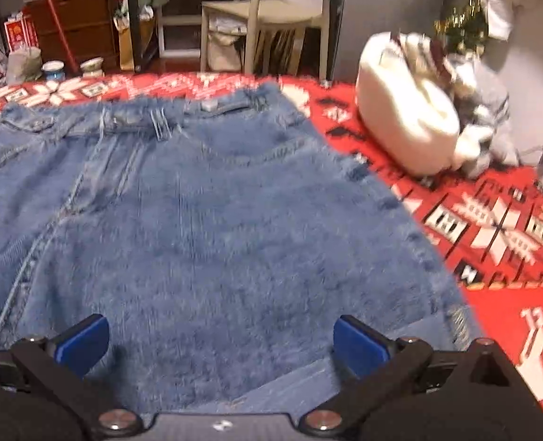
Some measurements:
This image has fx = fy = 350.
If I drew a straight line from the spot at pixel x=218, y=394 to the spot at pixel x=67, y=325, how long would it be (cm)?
9.0 cm
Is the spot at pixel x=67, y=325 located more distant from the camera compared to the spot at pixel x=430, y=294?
Nope
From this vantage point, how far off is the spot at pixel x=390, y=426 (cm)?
5.2 cm
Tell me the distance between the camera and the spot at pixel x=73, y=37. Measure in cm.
146.1 cm
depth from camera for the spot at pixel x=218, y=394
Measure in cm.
15.2 cm
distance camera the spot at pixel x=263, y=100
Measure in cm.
34.6 cm
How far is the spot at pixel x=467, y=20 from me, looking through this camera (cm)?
111.2 cm
